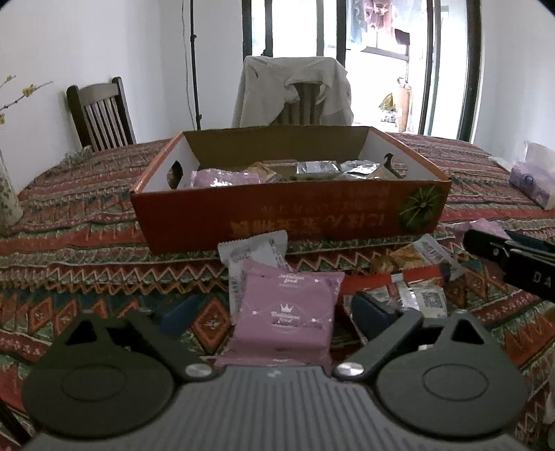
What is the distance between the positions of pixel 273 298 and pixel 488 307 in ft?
0.668

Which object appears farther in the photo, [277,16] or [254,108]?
[277,16]

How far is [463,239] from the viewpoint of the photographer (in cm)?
16.5

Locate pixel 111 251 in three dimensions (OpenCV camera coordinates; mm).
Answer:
(-182, 23, 247)

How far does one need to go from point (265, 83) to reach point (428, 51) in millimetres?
1796

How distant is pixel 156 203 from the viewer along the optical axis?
0.688ft

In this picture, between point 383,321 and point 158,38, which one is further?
point 158,38

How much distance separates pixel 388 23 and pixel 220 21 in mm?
2176

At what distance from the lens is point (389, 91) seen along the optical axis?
3.229 m

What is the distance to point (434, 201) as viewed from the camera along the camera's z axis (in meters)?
0.243

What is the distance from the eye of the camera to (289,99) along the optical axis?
3.510 feet

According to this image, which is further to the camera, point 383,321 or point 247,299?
point 247,299

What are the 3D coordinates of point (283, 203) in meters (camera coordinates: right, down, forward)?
(0.007, -0.024, 0.223)

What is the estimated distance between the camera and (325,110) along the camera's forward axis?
1086 millimetres

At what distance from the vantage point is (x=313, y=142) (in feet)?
1.373

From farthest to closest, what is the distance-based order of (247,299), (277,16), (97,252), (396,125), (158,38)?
(396,125)
(277,16)
(158,38)
(97,252)
(247,299)

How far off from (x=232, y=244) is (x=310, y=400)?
0.188 meters

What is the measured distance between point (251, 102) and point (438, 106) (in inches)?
81.59

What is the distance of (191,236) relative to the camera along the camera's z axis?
23.6cm

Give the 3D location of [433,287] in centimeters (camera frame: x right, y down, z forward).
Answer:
(11.1, 4.0, 15.6)

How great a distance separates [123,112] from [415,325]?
4.068 feet

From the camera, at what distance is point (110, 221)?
0.974ft

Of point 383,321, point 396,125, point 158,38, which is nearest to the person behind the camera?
point 383,321
